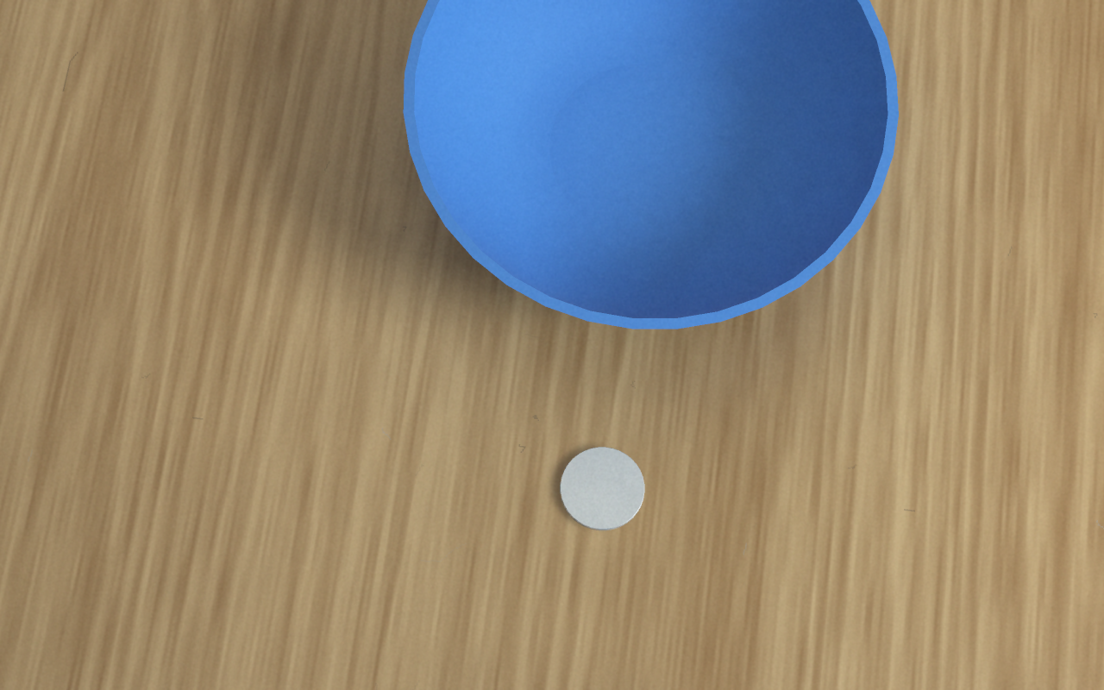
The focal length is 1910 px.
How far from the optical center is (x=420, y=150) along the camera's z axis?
1.718 ft

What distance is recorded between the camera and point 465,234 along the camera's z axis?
0.516 m

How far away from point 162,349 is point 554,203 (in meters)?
0.121

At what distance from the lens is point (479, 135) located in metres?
0.555

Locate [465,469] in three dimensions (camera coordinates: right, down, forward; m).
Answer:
(-0.024, 0.035, 0.540)

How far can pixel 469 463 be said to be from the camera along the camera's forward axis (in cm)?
54.0

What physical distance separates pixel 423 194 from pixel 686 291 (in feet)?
0.279

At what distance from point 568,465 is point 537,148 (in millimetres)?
96

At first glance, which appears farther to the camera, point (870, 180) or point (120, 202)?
point (120, 202)

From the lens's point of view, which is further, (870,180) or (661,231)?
(661,231)

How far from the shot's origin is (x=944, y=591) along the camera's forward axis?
1.739ft

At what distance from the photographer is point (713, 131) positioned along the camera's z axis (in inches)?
22.33

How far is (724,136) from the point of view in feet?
1.860

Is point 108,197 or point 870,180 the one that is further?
point 108,197

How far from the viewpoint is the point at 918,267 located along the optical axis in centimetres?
55.9

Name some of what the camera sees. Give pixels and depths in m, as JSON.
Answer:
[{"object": "bowl", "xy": [651, 146], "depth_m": 0.566}]

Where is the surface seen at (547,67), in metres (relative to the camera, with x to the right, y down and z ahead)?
(-0.001, -0.083, 0.571)

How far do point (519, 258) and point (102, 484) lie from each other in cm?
13.4
